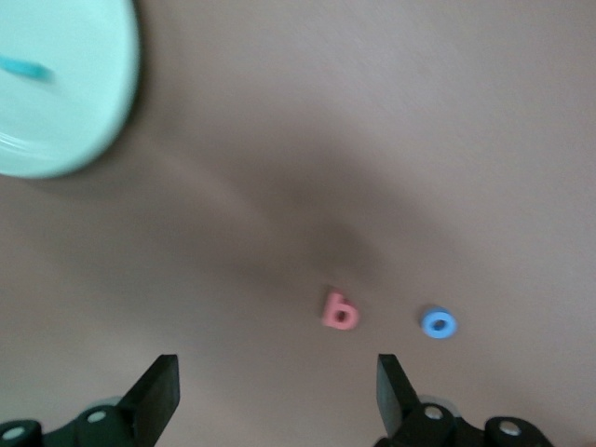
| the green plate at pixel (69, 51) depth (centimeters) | 25.1 |
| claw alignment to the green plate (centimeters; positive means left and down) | [+15.2, -17.7] |
